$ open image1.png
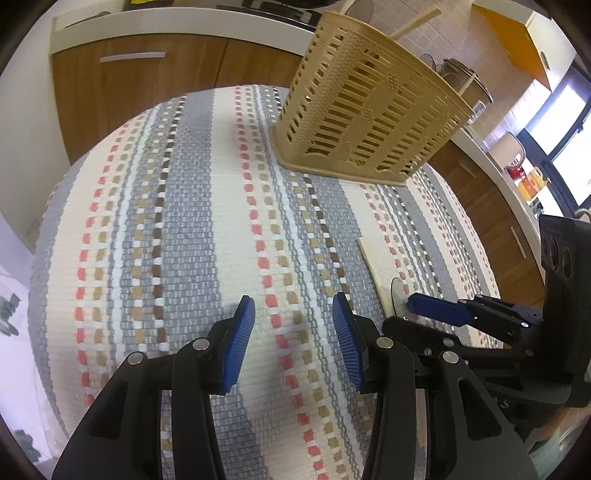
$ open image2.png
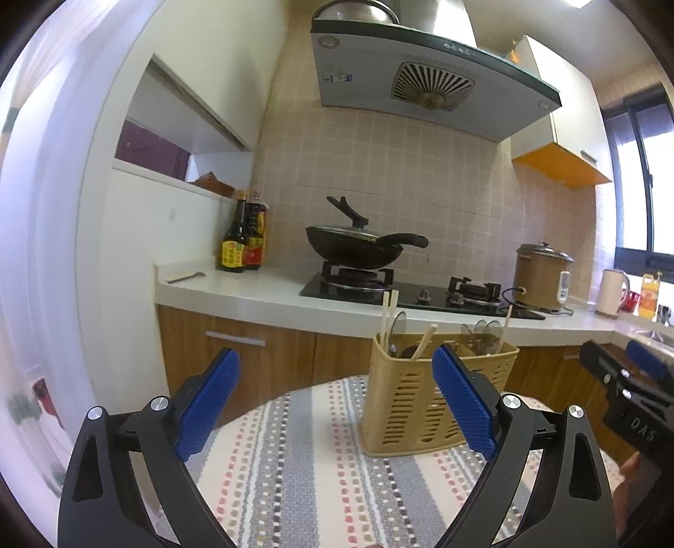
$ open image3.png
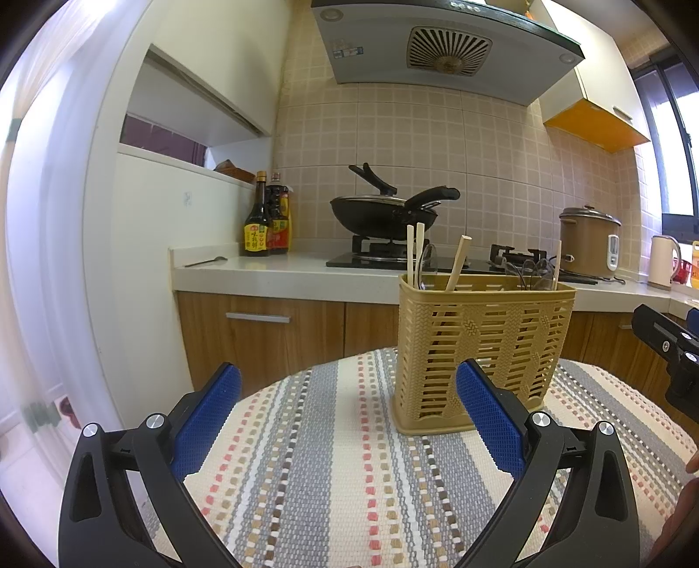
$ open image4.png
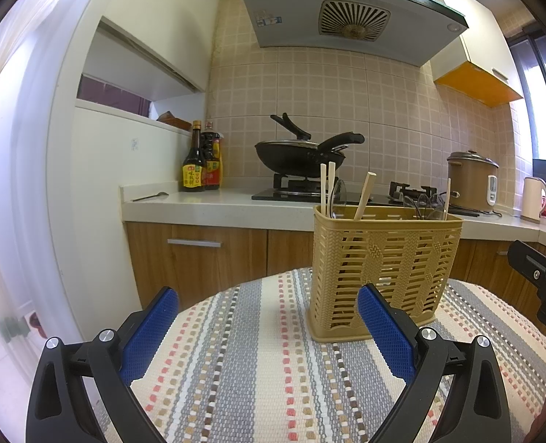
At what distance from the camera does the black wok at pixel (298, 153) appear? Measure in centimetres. 63 cm
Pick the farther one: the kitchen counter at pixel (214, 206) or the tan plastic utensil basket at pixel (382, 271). the kitchen counter
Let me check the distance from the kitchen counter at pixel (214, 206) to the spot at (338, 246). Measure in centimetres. 34 cm
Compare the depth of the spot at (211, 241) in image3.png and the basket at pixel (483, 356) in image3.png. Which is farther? the spot at (211, 241) in image3.png
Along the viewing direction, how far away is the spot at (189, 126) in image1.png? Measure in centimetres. 18 cm
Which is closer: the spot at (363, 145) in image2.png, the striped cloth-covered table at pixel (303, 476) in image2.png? the striped cloth-covered table at pixel (303, 476) in image2.png
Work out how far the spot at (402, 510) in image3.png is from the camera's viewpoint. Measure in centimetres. 14 cm
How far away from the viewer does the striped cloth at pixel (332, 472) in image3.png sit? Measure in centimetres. 19 cm
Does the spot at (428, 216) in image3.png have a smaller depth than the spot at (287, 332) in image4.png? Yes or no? no
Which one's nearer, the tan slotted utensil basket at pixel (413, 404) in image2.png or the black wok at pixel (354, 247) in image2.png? the tan slotted utensil basket
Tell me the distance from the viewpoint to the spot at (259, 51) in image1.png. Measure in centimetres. 28 cm
